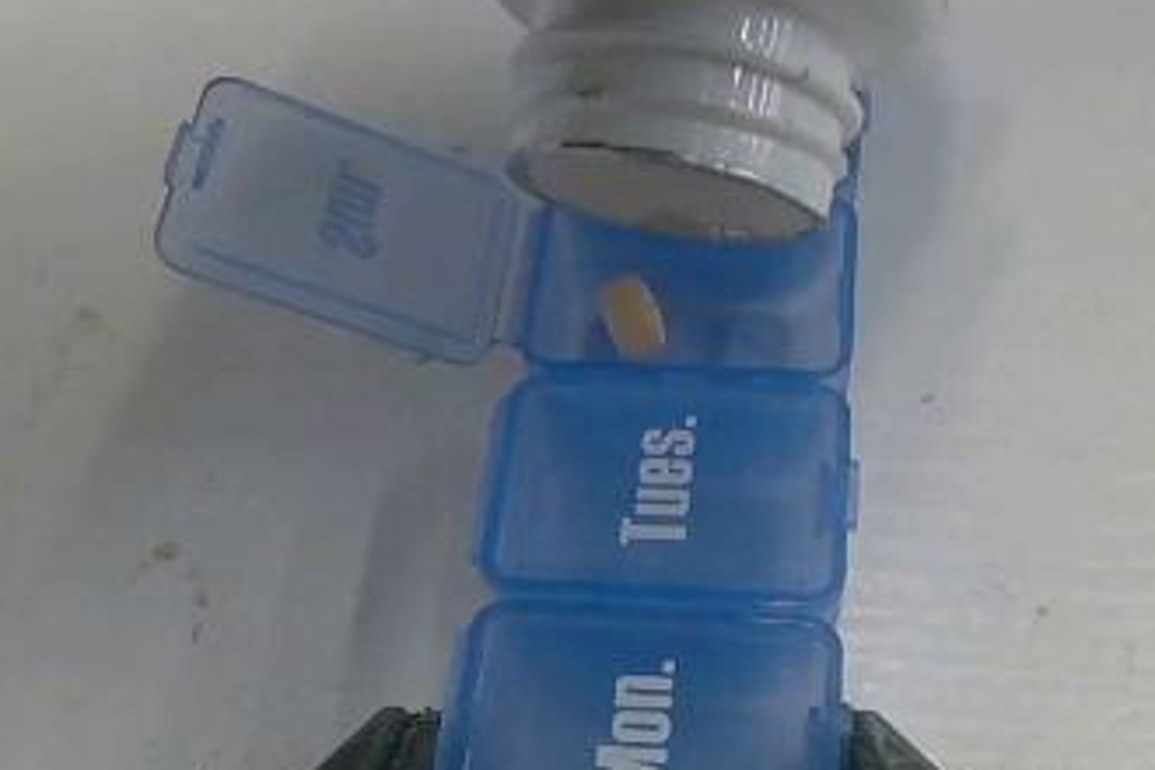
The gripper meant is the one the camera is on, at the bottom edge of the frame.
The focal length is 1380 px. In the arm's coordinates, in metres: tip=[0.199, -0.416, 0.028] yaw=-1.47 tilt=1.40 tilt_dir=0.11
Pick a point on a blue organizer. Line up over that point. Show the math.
Blue organizer: pixel (645, 733)
Where the gripper would land: (642, 747)
Gap right in the picture ≈ 0.001 m
Gap up in the picture ≈ -0.005 m
Picture right, in the arm's axes = (cos(yaw), sin(yaw)) = (cos(-1.47), sin(-1.47)) = (0.101, -0.995)
Picture up, in the arm's axes = (-sin(yaw), cos(yaw)) = (0.995, 0.101)
Move = gap right × picture right + gap up × picture up = 0.001 × (0.101, -0.995) + (-0.005) × (0.995, 0.101) = (-0.005, -0.002) m
Goal = tip + move = (0.199, -0.416) + (-0.005, -0.002) = (0.194, -0.418) m
Length of the move = √((-0.005)² + (-0.002)²) = 0.005 m
Lined up to begin with (within 0.02 m)? 0.005 < 0.02, so yes
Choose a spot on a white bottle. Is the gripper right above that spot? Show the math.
White bottle: pixel (715, 8)
Where the gripper would land: (642, 747)
Gap right in the picture ≈ 0.011 m
Gap up in the picture ≈ 0.052 m
Picture right, in the arm's axes = (cos(yaw), sin(yaw)) = (cos(-1.47), sin(-1.47)) = (0.101, -0.995)
Picture up, in the arm's axes = (-sin(yaw), cos(yaw)) = (0.995, 0.101)
Move = gap right × picture right + gap up × picture up = 0.011 × (0.101, -0.995) + 0.052 × (0.995, 0.101) = (0.053, -0.006) m
Goal = tip + move = (0.199, -0.416) + (0.053, -0.006) = (0.252, -0.422) m
Length of the move = √(0.053² + (-0.006)²) = 0.053 m
Lined up (within 0.02 m)? 0.053 ≥ 0.02, so no
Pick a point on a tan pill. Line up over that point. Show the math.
Tan pill: pixel (628, 306)
Where the gripper would land: (642, 747)
Gap right in the picture ≈ 0.000 m
Gap up in the picture ≈ 0.045 m
Picture right, in the arm's axes = (cos(yaw), sin(yaw)) = (cos(-1.47), sin(-1.47)) = (0.101, -0.995)
Picture up, in the arm's axes = (-sin(yaw), cos(yaw)) = (0.995, 0.101)
Move = gap right × picture right + gap up × picture up = 0.000 × (0.101, -0.995) + 0.045 × (0.995, 0.101) = (0.045, 0.005) m
Goal = tip + move = (0.199, -0.416) + (0.045, 0.005) = (0.244, -0.411) m
Length of the move = √(0.045² + 0.005²) = 0.045 m
Lined up to begin with (within 0.02 m)? 0.045 ≥ 0.02, so no
